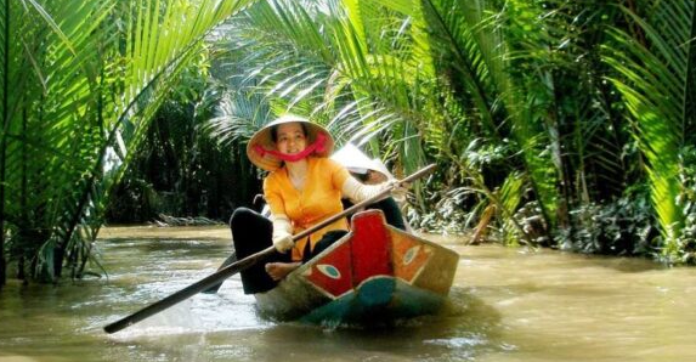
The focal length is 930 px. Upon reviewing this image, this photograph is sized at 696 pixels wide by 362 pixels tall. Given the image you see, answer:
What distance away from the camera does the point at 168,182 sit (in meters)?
17.7

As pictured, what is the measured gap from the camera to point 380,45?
29.0ft

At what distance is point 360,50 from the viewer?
27.5ft

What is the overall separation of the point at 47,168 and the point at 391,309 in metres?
2.66

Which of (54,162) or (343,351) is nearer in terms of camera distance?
(343,351)

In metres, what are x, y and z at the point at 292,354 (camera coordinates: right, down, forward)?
(-0.24, 0.74, 4.00)

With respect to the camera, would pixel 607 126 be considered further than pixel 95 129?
Yes

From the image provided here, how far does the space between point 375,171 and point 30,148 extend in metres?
2.14

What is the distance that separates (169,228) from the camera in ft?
49.4

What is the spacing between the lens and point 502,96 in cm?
787

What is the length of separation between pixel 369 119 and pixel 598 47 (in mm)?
2721

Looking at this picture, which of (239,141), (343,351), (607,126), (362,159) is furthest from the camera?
(239,141)

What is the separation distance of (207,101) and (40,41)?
11.0m

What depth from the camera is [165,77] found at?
5.99 metres

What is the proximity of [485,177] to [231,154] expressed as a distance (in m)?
8.38

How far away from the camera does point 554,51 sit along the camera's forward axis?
711 centimetres

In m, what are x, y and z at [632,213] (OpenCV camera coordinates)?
(2.21, 0.25, 7.30)

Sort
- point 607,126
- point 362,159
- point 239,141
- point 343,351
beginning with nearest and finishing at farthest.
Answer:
point 343,351 < point 362,159 < point 607,126 < point 239,141

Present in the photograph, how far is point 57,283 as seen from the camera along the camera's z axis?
253 inches

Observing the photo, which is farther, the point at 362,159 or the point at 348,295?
the point at 362,159

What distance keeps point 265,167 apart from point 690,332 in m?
2.34

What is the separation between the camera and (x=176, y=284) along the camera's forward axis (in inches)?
264

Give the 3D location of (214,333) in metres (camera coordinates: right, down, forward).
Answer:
(-0.67, 0.76, 4.67)
